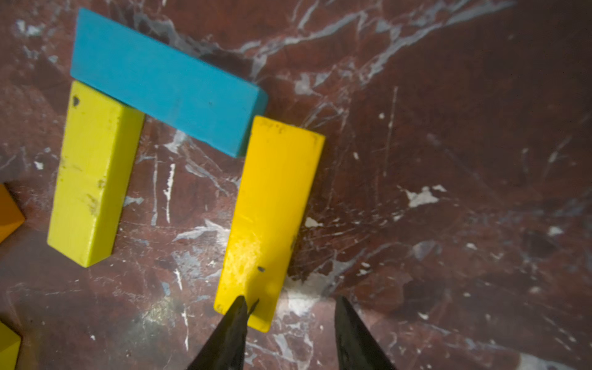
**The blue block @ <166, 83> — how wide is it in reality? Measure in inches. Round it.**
About 1 in

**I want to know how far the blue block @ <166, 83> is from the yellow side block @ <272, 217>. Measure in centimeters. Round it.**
About 7 cm

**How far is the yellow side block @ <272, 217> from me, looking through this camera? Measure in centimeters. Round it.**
About 9 cm

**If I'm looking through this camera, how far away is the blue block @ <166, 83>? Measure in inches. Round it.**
About 4 in

